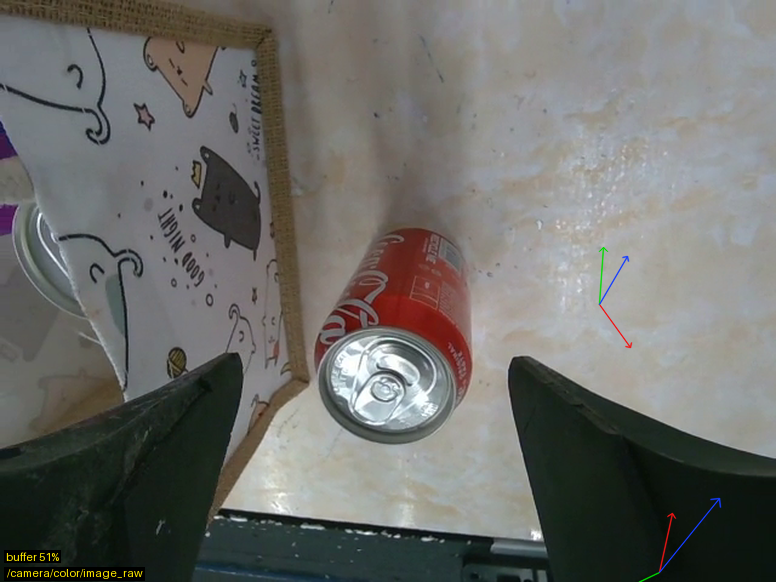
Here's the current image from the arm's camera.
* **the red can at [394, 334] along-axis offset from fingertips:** 0.8 inches
